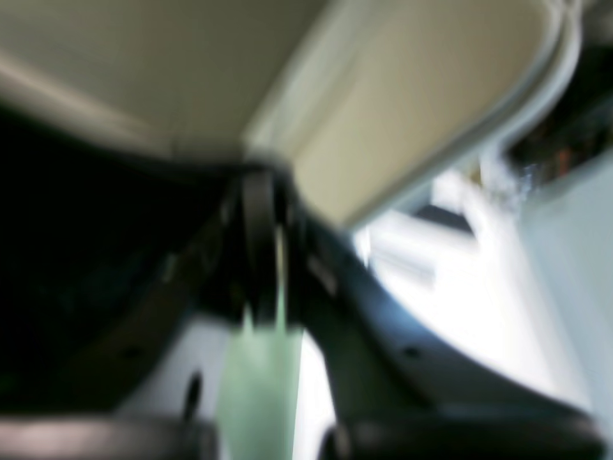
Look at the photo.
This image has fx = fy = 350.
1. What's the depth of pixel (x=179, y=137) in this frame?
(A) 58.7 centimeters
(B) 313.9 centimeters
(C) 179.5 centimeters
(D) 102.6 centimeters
(A)
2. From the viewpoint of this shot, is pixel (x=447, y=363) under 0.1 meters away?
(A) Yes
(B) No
(A)
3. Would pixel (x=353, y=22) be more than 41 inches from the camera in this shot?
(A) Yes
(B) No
(B)
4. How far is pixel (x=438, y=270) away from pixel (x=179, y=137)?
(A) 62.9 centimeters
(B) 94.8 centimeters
(A)
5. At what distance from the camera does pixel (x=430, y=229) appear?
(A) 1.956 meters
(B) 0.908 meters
(B)
